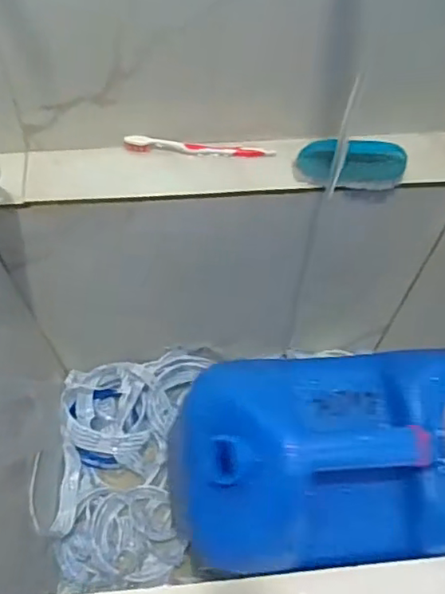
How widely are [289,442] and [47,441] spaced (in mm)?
588

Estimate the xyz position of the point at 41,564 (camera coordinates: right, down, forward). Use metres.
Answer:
(-0.247, 0.367, 0.779)

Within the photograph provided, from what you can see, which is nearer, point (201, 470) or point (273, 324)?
point (201, 470)

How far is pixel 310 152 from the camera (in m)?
0.67

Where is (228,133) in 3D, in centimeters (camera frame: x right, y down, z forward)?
(0.7, -19.7, 70.4)

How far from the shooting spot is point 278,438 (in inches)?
16.46

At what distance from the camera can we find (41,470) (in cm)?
84.3

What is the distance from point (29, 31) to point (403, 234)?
0.54 metres

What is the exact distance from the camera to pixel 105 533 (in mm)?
813

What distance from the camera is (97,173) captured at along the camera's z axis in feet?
2.29

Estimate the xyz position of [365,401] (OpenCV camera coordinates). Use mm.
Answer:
(119, 87, 486)

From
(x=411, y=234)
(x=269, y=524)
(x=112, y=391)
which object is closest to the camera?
(x=269, y=524)

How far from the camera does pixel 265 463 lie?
0.41m

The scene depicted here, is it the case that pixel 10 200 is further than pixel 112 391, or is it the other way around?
pixel 112 391

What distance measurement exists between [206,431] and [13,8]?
458 millimetres

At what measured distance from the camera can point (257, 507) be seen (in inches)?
16.11

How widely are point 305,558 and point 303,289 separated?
0.52 meters

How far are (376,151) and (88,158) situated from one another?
1.117ft

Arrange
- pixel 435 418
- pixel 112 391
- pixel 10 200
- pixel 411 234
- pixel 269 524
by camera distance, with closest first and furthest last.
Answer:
pixel 269 524
pixel 435 418
pixel 10 200
pixel 411 234
pixel 112 391

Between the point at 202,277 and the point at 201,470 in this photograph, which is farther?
the point at 202,277

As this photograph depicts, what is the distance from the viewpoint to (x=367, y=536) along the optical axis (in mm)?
448

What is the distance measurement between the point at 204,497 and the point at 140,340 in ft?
1.59

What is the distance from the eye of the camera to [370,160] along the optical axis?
677 millimetres
